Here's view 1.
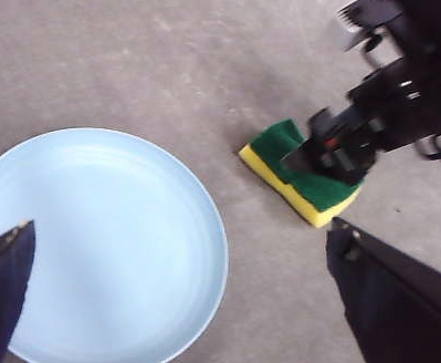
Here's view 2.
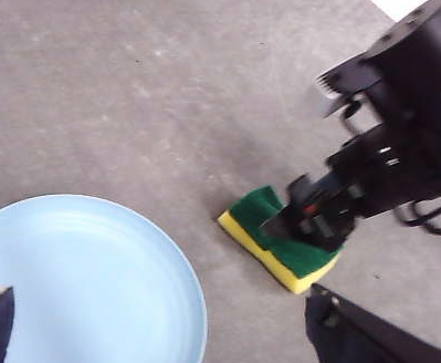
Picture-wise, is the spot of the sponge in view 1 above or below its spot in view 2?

above

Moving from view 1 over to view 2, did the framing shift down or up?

up

